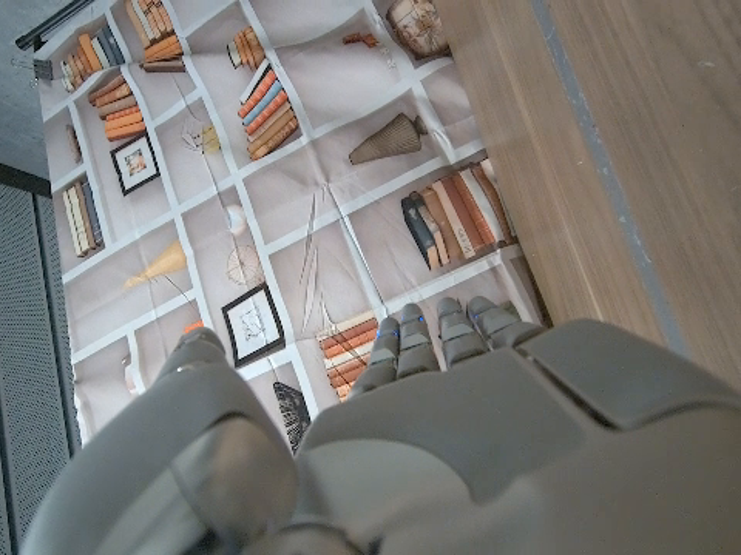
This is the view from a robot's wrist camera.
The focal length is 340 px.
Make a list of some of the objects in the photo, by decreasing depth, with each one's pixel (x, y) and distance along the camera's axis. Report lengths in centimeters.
grey perforated panel: [45, 207], 133.9 cm
black metal rod: [33, 39], 82.1 cm
bookshelf print backdrop: [165, 215], 66.9 cm

